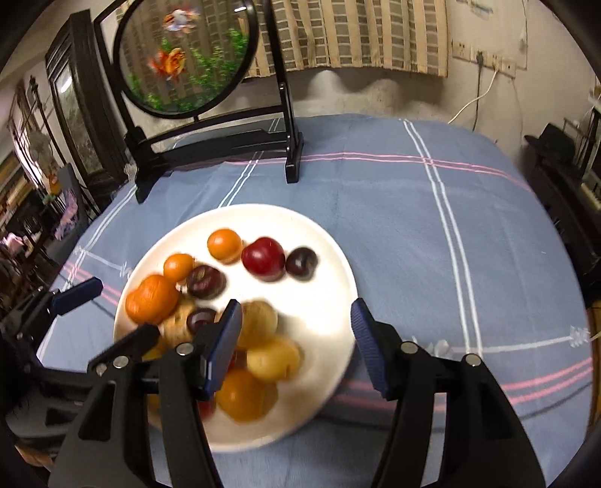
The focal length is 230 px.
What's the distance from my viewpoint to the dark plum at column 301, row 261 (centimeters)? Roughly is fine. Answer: 21 centimeters.
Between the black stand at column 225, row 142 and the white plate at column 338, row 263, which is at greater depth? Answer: The black stand.
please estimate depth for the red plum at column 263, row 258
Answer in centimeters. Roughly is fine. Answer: 21 centimeters.
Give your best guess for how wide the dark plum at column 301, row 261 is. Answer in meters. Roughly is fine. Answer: 0.03 meters.
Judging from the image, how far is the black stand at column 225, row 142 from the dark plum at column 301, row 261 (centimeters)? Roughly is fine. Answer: 30 centimeters.
